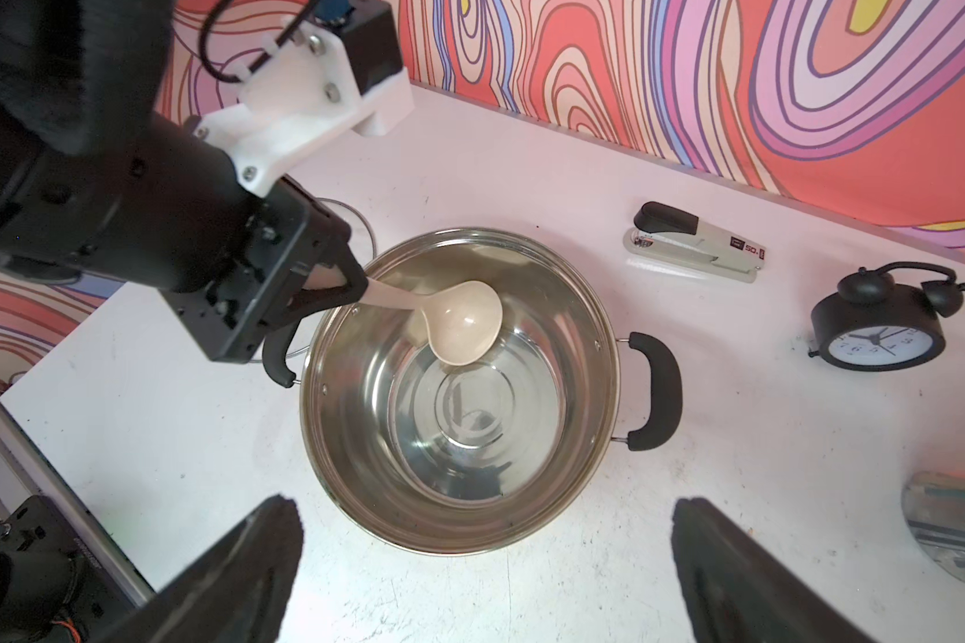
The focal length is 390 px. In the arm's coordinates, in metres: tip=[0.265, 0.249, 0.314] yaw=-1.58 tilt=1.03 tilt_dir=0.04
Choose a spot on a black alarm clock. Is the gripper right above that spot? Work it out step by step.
Black alarm clock: pixel (876, 323)
Spot straight below the gripper: (517, 554)
Error right in the picture: about 0.324 m
Error up in the picture: about 0.165 m
Picture right, in the arm's axes = (cos(yaw), sin(yaw)) = (cos(-1.58), sin(-1.58)) = (-0.009, -1.000)
Picture up, in the arm's axes = (-sin(yaw), cos(yaw)) = (1.000, -0.009)
Move = error right * picture right + error up * picture up = 0.324 * (-0.009, -1.000) + 0.165 * (1.000, -0.009) = (0.162, -0.325) m
Goal = tip + move = (0.265, 0.249) + (0.162, -0.325) = (0.427, -0.076) m
Distance to move = sqrt(0.162^2 + (-0.325)^2) = 0.363 m
Lined up (within 0.02 m)? 0.363 >= 0.02, so no
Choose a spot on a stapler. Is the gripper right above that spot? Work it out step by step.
Stapler: pixel (671, 236)
Spot straight below the gripper: (517, 554)
Error right in the picture: about 0.189 m
Error up in the picture: about 0.299 m
Picture right, in the arm's axes = (cos(yaw), sin(yaw)) = (cos(-1.58), sin(-1.58)) = (-0.009, -1.000)
Picture up, in the arm's axes = (-sin(yaw), cos(yaw)) = (1.000, -0.009)
Move = error right * picture right + error up * picture up = 0.189 * (-0.009, -1.000) + 0.299 * (1.000, -0.009) = (0.297, -0.192) m
Goal = tip + move = (0.265, 0.249) + (0.297, -0.192) = (0.562, 0.057) m
Distance to move = sqrt(0.297^2 + (-0.192)^2) = 0.354 m
Lined up (within 0.02 m)? 0.354 >= 0.02, so no
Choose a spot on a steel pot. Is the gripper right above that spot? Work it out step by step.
Steel pot: pixel (451, 455)
Spot straight below the gripper: (517, 554)
Error right in the picture: about -0.065 m
Error up in the picture: about 0.080 m
Picture right, in the arm's axes = (cos(yaw), sin(yaw)) = (cos(-1.58), sin(-1.58)) = (-0.009, -1.000)
Picture up, in the arm's axes = (-sin(yaw), cos(yaw)) = (1.000, -0.009)
Move = error right * picture right + error up * picture up = -0.065 * (-0.009, -1.000) + 0.080 * (1.000, -0.009) = (0.081, 0.064) m
Goal = tip + move = (0.265, 0.249) + (0.081, 0.064) = (0.346, 0.313) m
Distance to move = sqrt(0.081^2 + 0.064^2) = 0.103 m
Lined up (within 0.02 m)? 0.103 >= 0.02, so no
